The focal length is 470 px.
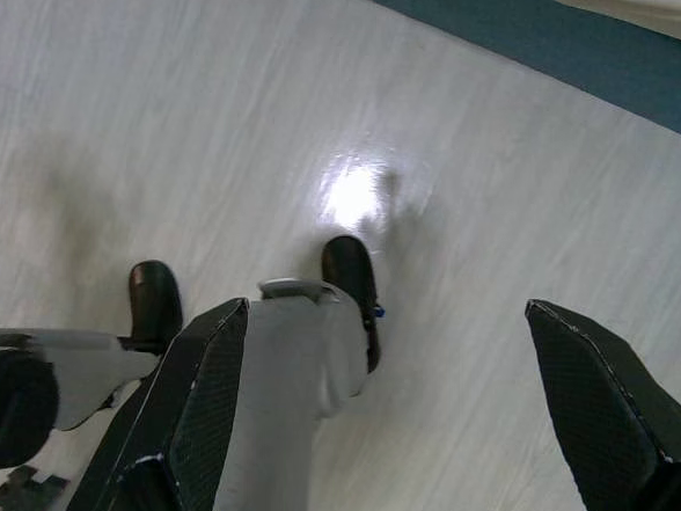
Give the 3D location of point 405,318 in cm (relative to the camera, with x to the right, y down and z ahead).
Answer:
(8.7, 8.3, 61.9)

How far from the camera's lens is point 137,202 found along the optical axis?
63.0cm

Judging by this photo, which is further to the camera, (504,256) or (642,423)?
(504,256)

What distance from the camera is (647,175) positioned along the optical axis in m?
0.58

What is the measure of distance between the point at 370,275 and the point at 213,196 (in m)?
0.23

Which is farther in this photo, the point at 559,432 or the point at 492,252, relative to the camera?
the point at 492,252

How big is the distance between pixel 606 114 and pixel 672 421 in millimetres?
614

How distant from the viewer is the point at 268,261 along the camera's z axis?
62.1 cm

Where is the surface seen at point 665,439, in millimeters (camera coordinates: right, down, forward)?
(47, 27, 66)

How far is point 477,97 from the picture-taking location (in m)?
0.58

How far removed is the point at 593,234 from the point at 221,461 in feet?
2.01

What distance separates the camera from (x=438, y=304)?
0.61 meters

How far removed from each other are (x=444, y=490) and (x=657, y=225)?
0.45 meters

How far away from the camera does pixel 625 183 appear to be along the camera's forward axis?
0.58m

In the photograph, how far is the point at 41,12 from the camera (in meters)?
0.62

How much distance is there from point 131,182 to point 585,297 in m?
0.62

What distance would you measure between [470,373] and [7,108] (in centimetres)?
71.8

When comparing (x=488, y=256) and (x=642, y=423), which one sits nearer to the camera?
(x=642, y=423)

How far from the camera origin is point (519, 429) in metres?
0.63

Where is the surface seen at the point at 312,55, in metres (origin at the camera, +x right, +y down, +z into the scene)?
(-0.036, -0.254, 0.593)

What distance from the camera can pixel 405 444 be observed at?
64.2 centimetres
